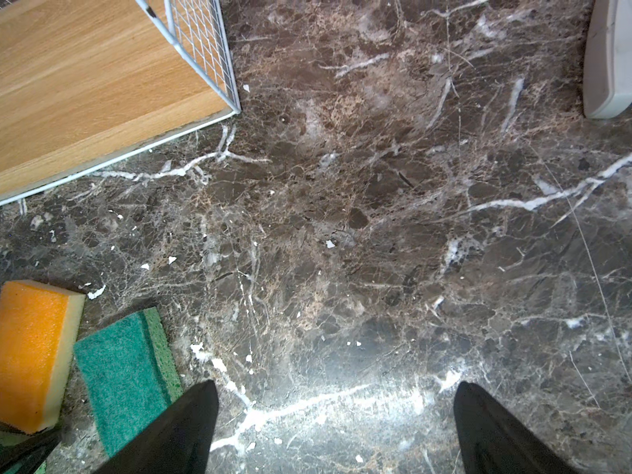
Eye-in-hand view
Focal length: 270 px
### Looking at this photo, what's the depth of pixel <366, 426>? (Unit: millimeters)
About 207 mm.

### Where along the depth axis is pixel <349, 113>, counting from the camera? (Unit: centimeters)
About 23.3 cm.

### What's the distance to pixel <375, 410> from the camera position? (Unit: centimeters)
About 20.6 cm.

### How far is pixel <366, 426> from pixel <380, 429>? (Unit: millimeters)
About 12 mm.

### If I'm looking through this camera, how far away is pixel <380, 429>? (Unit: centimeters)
About 20.4 cm.

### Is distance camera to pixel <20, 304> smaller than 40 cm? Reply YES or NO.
YES.

